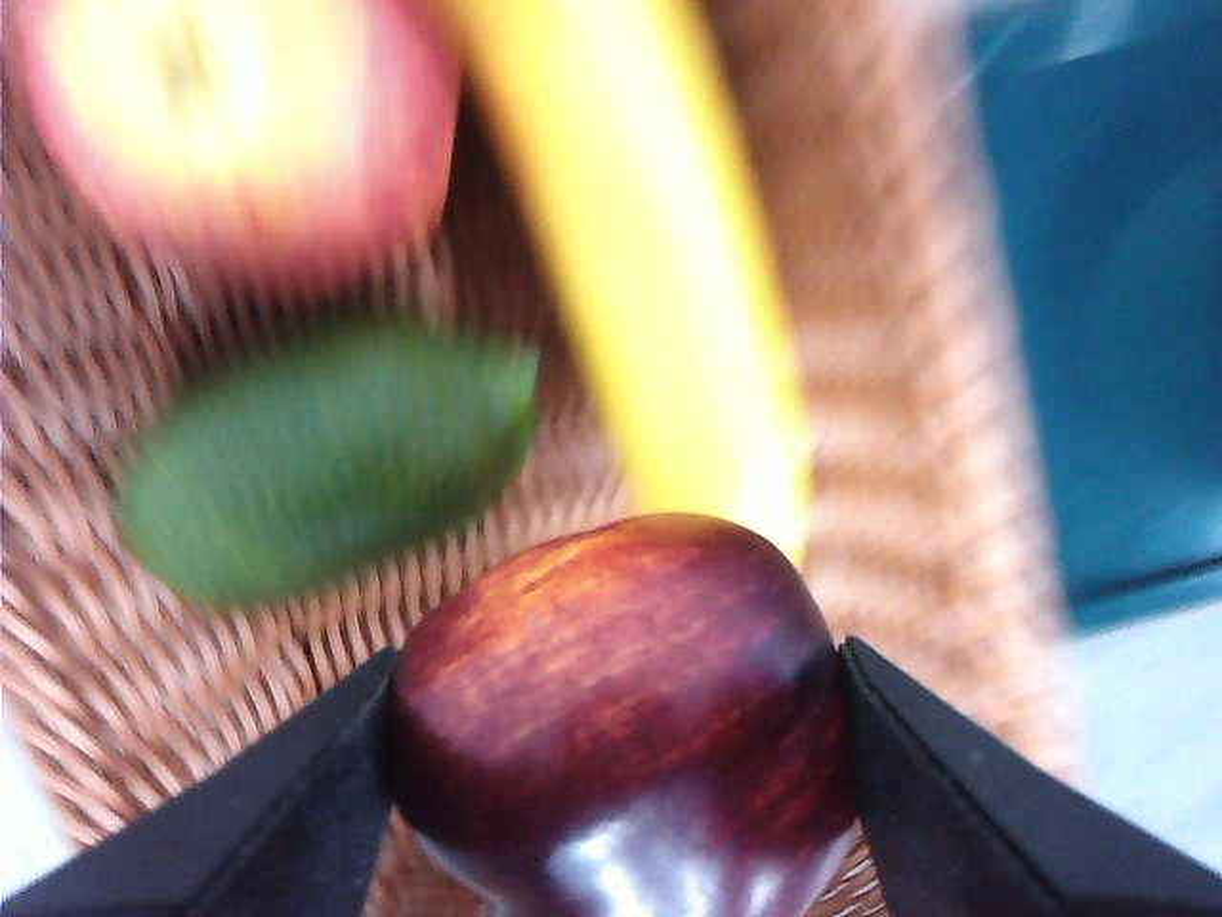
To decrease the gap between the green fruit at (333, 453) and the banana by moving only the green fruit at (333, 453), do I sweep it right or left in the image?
Right.

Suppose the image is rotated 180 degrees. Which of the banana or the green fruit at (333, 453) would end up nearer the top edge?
The green fruit.

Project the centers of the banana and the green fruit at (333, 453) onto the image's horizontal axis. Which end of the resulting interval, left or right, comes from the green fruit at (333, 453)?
Left.

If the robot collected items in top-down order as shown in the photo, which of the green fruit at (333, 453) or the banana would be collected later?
The green fruit.

